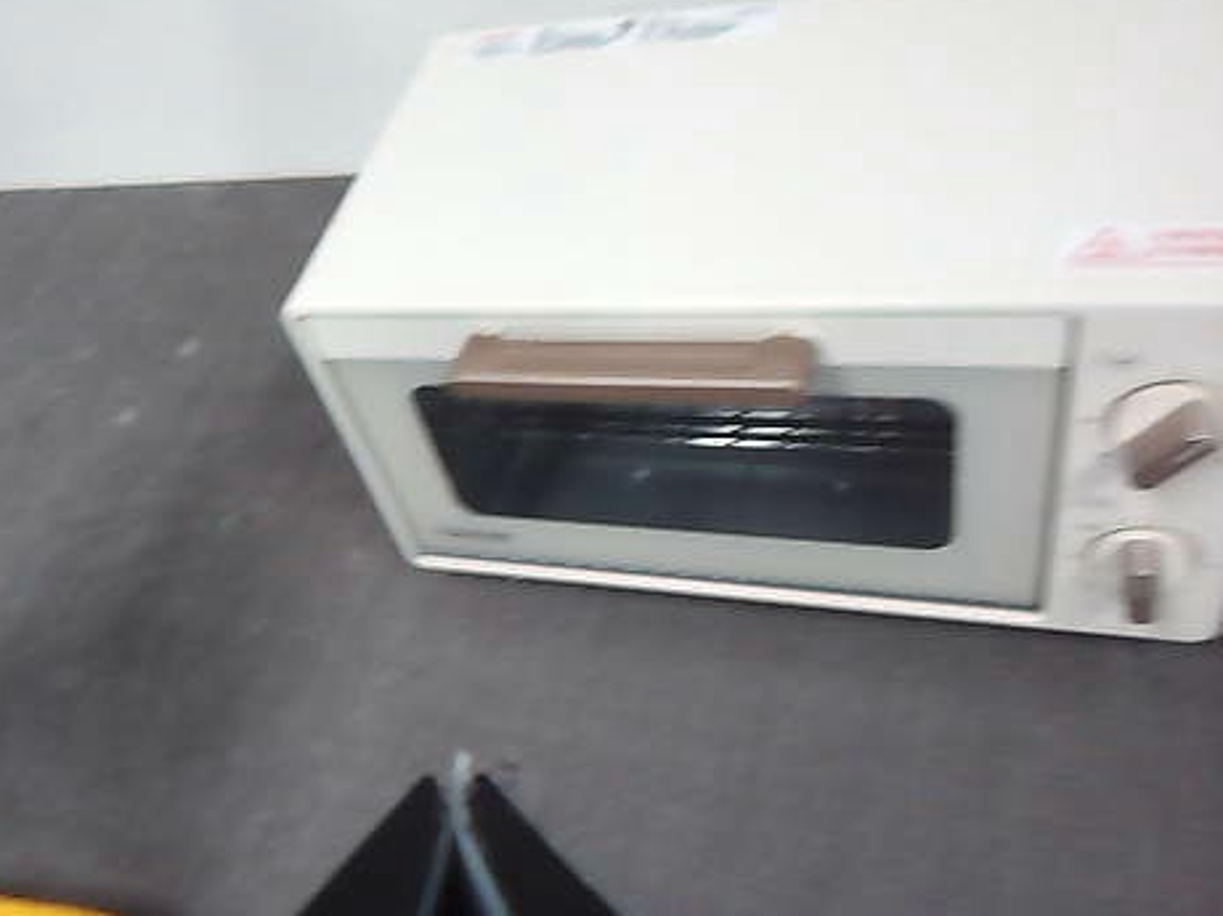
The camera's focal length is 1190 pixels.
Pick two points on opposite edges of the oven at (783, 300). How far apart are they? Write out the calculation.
Real span ≈ 26.5 cm
Opposite edges: (783, 3), (783, 604)
Span in the image = 604 − 3 = 601 px
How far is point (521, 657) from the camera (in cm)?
60.2
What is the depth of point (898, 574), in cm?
51.4
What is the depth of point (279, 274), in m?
0.866
